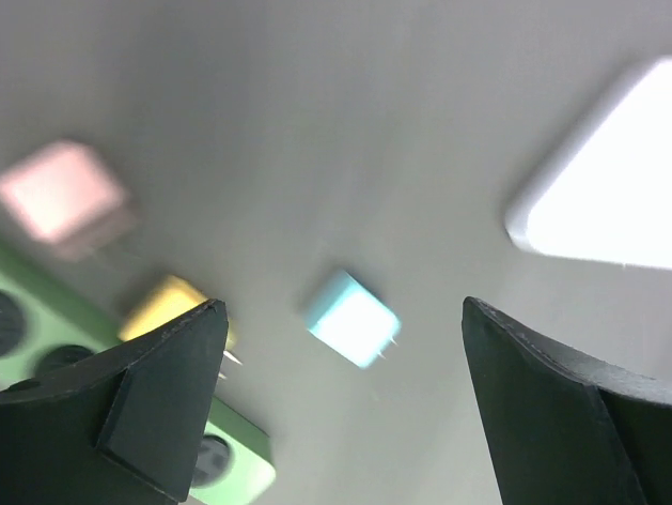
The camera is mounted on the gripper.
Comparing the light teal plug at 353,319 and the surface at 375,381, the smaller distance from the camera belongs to the light teal plug at 353,319.
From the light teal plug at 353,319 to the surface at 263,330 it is 0.059 m.
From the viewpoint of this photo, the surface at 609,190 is 0.275 m away.
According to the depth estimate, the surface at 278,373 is 0.279 m from the camera.
